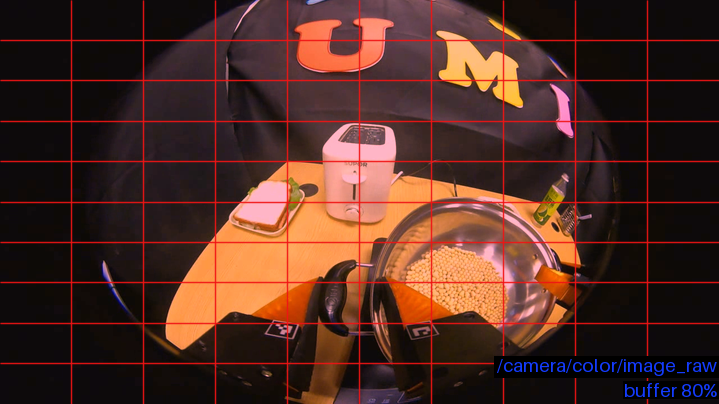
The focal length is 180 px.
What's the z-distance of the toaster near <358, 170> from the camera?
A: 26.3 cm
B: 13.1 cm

A

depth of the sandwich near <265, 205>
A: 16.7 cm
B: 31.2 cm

B

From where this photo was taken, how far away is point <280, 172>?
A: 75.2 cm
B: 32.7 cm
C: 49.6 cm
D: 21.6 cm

C

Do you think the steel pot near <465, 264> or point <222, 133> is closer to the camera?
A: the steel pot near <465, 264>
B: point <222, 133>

A

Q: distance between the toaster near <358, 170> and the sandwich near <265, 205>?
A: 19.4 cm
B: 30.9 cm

A

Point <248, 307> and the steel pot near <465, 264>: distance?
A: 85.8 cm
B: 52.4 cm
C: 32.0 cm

C

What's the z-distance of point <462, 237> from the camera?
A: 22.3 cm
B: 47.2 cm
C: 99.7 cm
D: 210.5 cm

A

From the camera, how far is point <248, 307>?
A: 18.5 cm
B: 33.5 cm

A

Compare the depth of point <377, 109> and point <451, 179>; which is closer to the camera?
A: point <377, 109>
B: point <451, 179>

A

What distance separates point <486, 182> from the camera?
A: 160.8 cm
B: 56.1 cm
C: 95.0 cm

B

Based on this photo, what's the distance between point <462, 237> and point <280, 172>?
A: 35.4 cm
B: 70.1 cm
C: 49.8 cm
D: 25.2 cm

C

